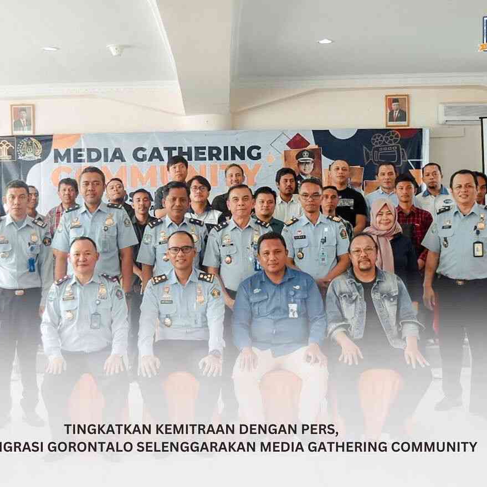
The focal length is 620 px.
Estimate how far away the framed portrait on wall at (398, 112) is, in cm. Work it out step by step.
Edge pixels: (397, 94), (397, 127)
Actual size ≈ 27.1 cm
Apparent size = 127 − 94 = 33 px
Distance = focal length × actual size ÷ apparent size = 620 × 27.1 ÷ 33 = 509.2 cm
